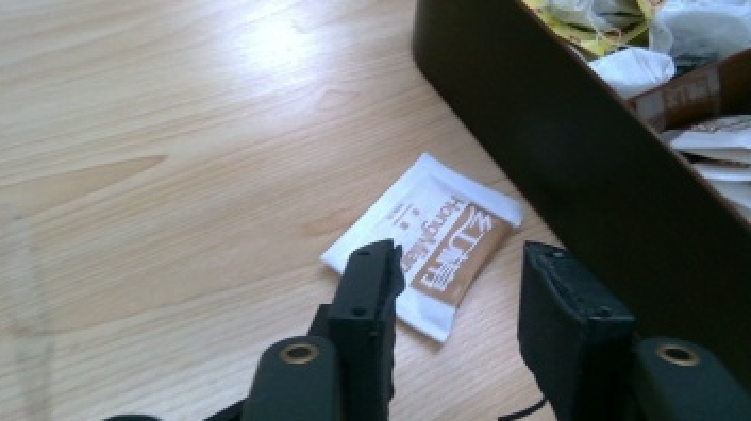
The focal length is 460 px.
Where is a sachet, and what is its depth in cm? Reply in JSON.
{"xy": [426, 243], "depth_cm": 16.8}
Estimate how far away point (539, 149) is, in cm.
16.9
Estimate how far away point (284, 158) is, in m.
0.184
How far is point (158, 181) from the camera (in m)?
0.172
